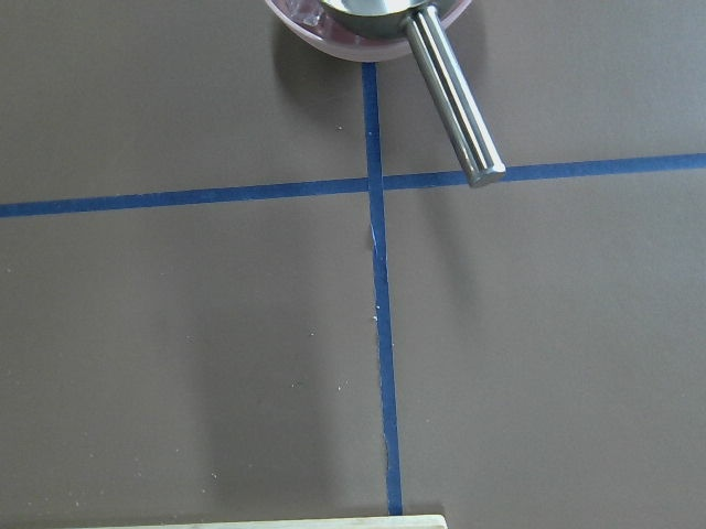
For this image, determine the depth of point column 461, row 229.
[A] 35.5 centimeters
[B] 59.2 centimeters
A
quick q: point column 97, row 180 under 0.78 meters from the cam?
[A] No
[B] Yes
B
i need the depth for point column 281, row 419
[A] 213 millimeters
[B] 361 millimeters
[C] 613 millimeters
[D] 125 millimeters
B
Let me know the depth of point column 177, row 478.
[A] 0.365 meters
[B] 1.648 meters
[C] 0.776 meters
A
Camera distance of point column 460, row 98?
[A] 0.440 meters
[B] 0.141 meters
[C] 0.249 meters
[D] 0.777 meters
C
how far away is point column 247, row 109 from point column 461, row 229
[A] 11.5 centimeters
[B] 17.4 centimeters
B
